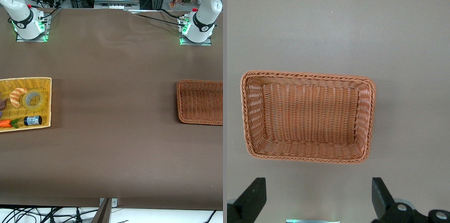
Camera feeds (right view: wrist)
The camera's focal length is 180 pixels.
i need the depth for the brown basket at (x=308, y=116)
roughly 52.5 cm

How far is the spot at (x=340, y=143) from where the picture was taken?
roughly 55.0 cm

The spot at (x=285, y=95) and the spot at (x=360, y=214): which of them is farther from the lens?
the spot at (x=360, y=214)

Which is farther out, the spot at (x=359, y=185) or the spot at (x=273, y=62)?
the spot at (x=359, y=185)

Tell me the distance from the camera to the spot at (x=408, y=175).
roughly 59.2 cm

